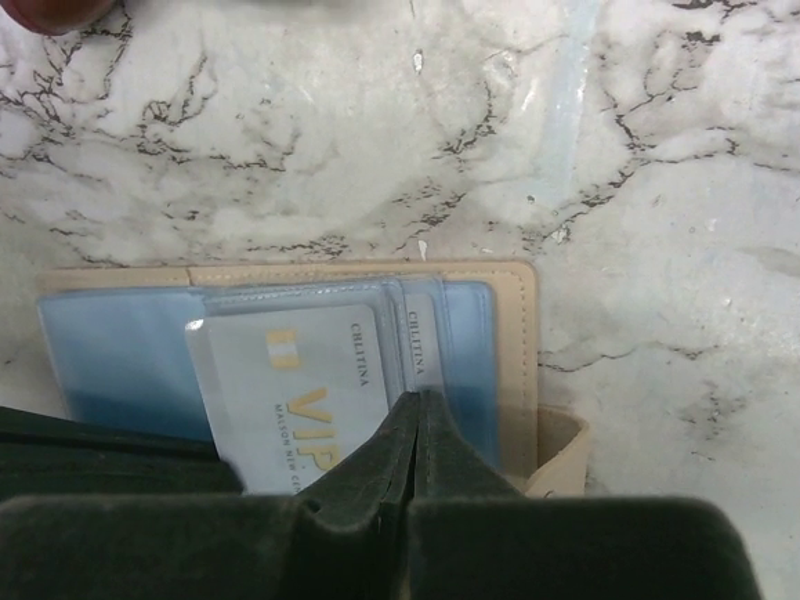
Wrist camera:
Query: Along the gripper's pointing direction, how far is the fingertip plane from the pale VIP credit card at (299, 400)?
Result: 0.6 cm.
Query: To get my fingers lined up with the pale VIP credit card at (299, 400), which way and how far do I move sideways?
Result: Left: 3.6 cm.
